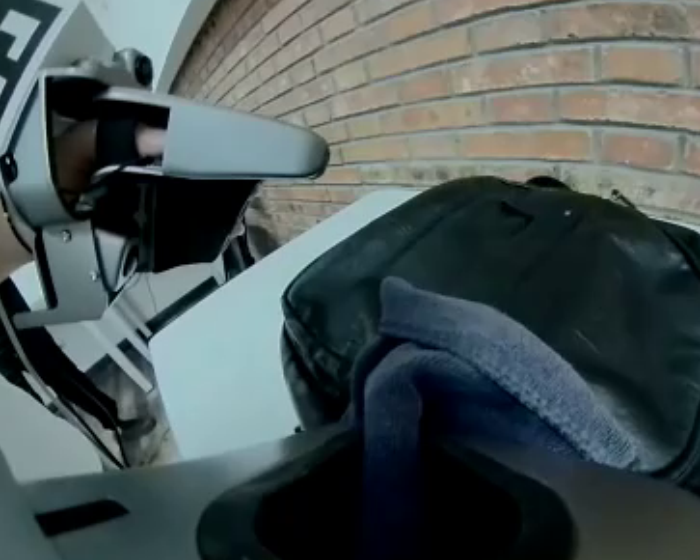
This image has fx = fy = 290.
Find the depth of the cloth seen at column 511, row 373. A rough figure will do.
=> about 0.09m
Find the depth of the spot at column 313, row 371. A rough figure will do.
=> about 0.18m
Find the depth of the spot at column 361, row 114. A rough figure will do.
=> about 0.62m
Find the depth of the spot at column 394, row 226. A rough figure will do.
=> about 0.25m
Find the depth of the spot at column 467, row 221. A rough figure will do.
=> about 0.22m
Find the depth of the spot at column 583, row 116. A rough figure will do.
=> about 0.30m
